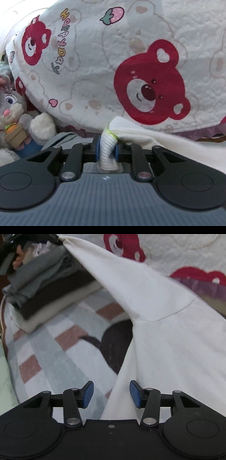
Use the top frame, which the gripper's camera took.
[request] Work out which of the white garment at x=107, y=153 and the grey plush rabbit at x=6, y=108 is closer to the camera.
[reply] The white garment.
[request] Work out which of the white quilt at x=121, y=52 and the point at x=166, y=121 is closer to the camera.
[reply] The white quilt at x=121, y=52.
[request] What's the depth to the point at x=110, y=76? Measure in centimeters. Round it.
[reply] Roughly 36 cm.
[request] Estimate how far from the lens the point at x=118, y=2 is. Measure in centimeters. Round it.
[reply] Roughly 25 cm.
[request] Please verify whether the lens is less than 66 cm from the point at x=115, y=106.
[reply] Yes.
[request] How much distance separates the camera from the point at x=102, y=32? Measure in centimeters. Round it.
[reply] Roughly 30 cm.
